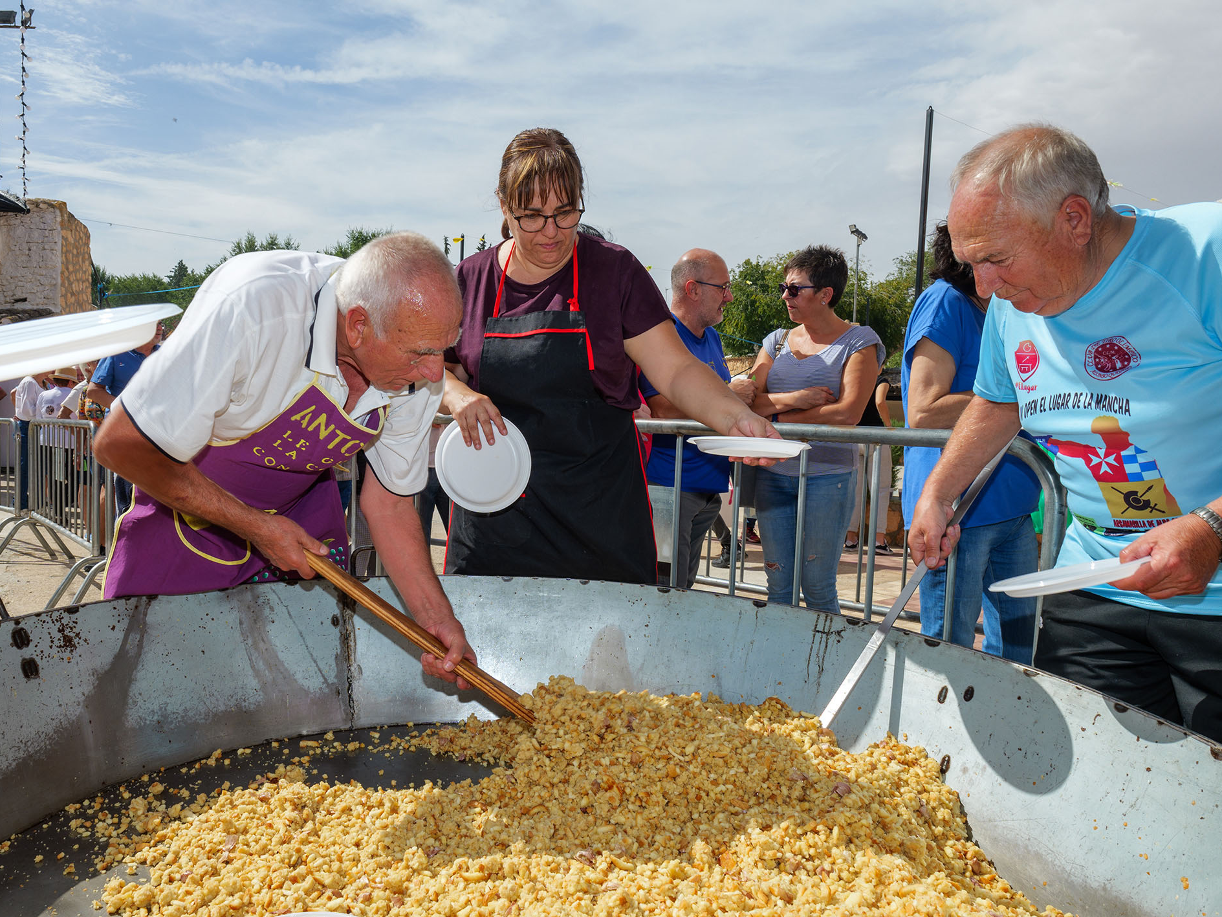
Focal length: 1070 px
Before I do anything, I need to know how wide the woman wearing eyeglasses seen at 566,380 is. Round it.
0.6 meters
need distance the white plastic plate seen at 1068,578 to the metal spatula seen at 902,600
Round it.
0.4 meters
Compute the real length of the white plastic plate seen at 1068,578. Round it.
0.2 meters
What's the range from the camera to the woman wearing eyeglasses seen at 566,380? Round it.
2.2 meters
